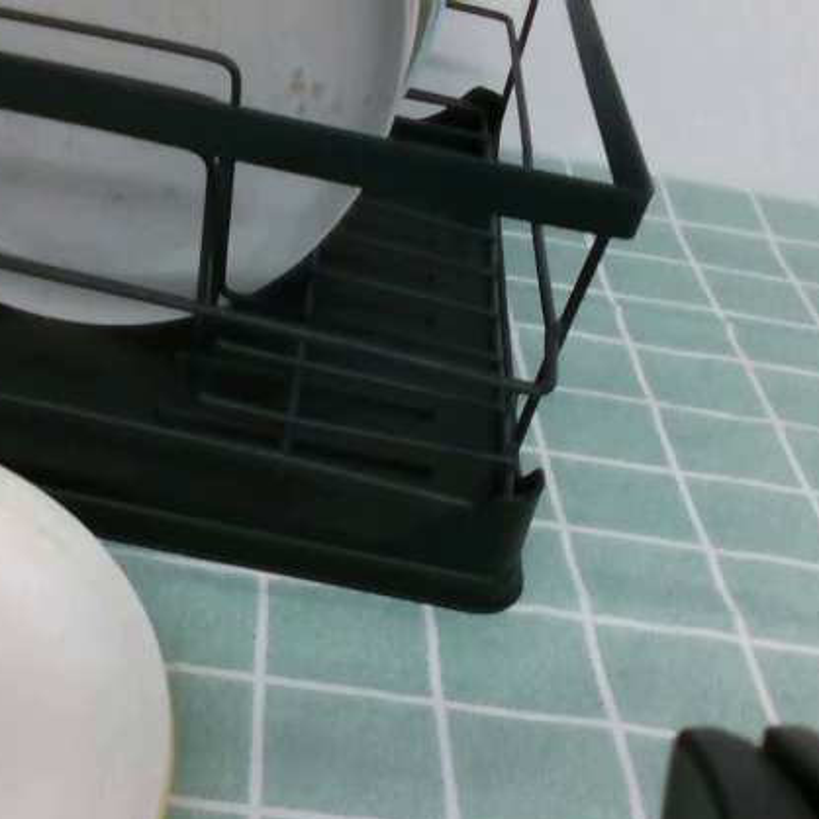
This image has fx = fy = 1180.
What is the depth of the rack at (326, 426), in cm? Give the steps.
True size ~ 14.4 cm
Edge pixels: (154, 40), (154, 545)
Size in the image = 545 - 40 = 505 px
Distance from the camera = focal length * true size / size in the image = 1180 * 14.4 / 505 = 33.6 cm
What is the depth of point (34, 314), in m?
0.382
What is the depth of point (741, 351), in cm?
47.5
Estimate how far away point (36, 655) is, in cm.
29.2
